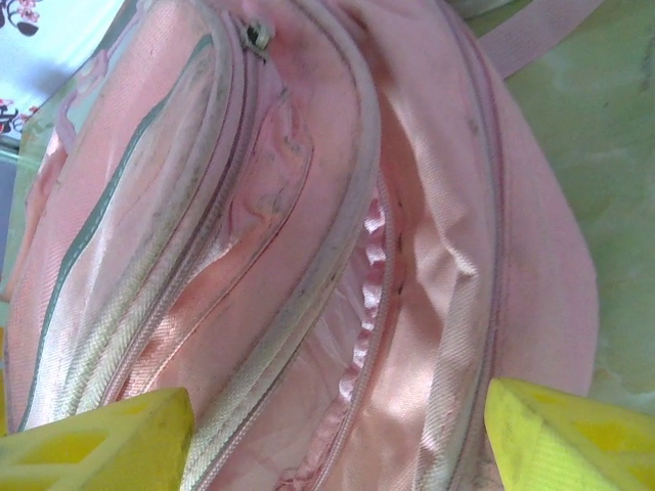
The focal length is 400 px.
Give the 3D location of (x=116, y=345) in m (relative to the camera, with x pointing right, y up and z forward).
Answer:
(-0.057, -0.026, 0.105)

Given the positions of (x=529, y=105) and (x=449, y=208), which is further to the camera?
(x=529, y=105)

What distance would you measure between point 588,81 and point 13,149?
832 millimetres

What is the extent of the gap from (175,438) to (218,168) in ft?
0.23

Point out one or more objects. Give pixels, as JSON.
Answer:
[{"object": "metal slider", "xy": [256, 33]}]

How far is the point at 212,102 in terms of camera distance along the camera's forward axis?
0.12m

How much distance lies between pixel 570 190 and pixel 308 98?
12.2cm

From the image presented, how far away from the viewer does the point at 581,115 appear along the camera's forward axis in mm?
177

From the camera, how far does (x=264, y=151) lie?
0.12m

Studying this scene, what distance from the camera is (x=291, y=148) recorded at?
12.8 cm

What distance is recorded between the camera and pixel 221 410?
0.11 metres

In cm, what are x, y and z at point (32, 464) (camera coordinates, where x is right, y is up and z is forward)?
(-4.7, -3.4, 6.2)

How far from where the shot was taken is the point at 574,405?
7.4cm

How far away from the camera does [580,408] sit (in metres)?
0.07

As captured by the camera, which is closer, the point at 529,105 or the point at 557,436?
the point at 557,436

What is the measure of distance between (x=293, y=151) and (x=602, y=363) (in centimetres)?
14.6

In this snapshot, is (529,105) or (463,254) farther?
(529,105)

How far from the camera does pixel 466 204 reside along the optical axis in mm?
135
